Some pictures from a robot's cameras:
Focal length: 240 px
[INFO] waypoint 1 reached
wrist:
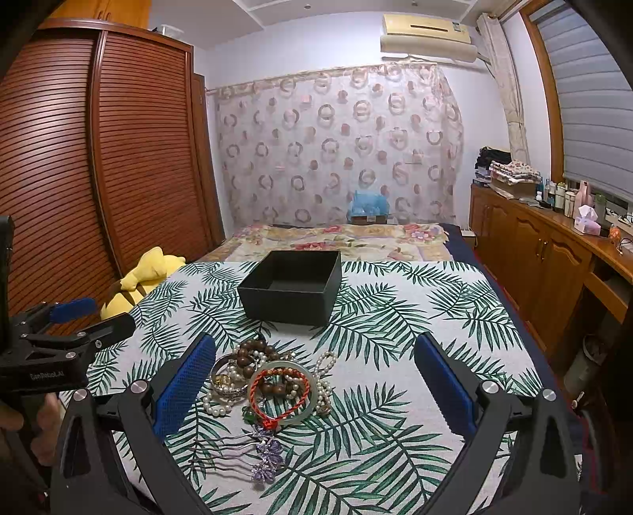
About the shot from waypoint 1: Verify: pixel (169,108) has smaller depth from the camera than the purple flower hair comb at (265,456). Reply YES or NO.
NO

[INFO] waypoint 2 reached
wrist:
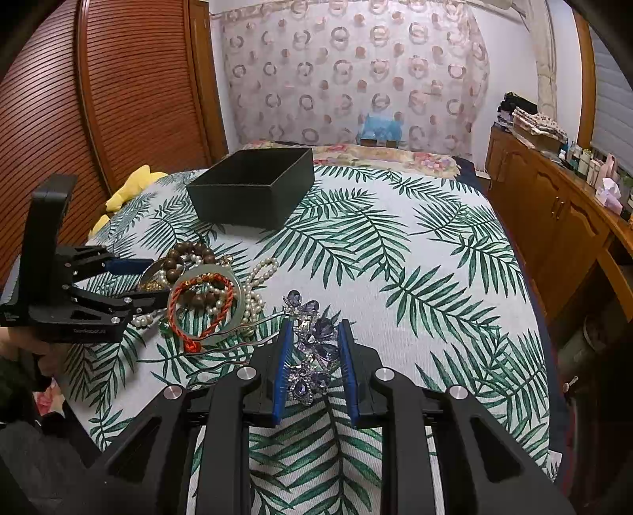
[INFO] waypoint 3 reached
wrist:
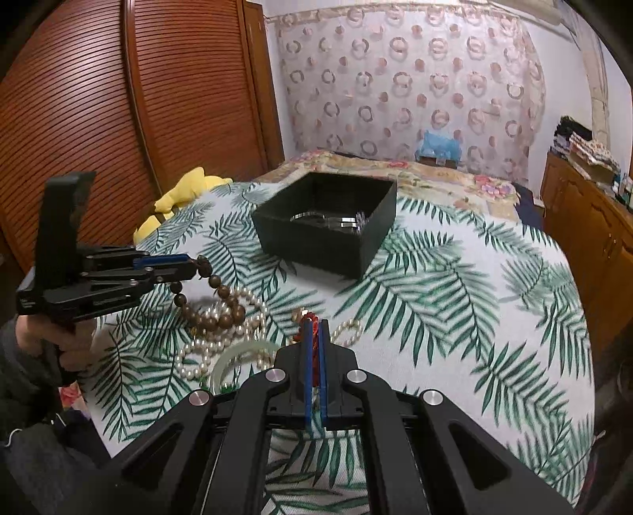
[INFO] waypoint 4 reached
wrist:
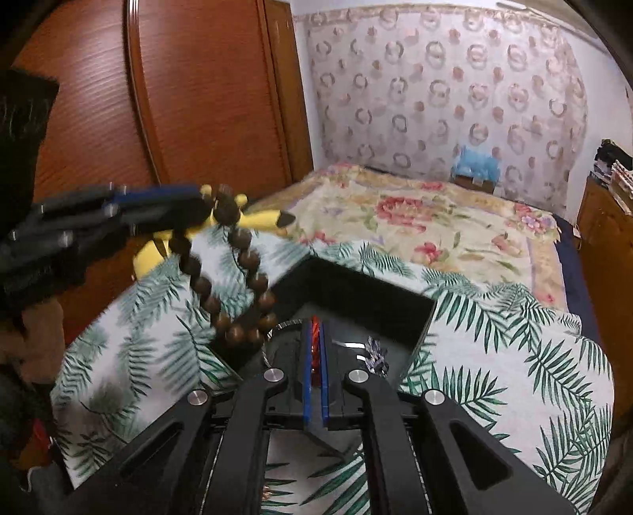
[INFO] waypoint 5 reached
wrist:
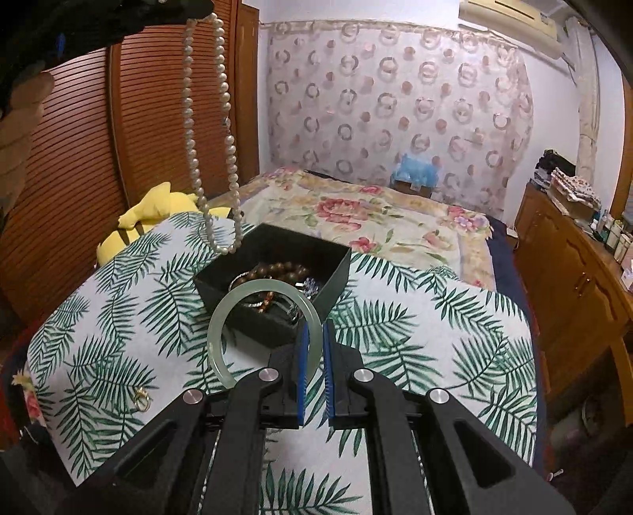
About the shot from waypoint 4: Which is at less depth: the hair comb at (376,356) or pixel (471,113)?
hair comb at (376,356)

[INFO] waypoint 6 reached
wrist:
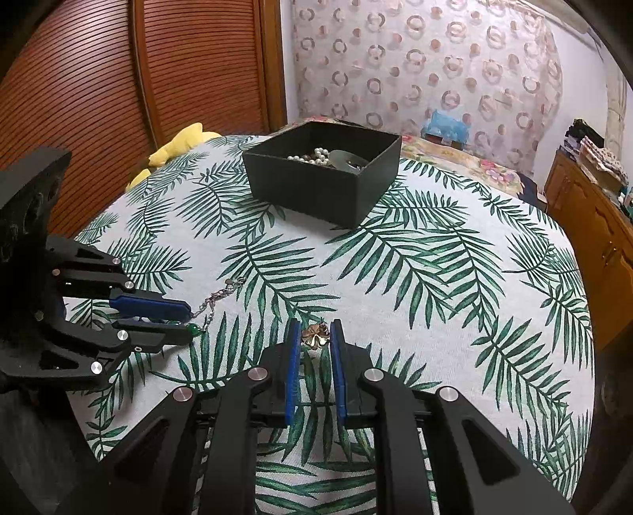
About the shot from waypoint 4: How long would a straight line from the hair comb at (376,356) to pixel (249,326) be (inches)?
4.2

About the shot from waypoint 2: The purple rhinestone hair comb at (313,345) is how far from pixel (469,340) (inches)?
5.0

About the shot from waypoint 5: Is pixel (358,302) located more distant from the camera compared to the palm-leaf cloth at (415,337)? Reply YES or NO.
YES

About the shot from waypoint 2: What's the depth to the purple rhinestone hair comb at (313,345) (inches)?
4.7

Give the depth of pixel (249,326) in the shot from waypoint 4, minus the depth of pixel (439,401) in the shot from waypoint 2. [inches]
5.1

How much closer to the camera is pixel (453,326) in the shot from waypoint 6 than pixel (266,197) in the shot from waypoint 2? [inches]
3.8

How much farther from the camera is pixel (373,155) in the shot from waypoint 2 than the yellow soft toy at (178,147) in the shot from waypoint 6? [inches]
24.8

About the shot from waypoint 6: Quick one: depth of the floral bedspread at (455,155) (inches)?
41.3

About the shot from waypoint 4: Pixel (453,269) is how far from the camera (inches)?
26.1

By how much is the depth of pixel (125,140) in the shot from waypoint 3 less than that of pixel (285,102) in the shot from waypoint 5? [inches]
47.7

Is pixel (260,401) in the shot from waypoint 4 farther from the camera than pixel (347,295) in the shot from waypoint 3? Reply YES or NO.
NO

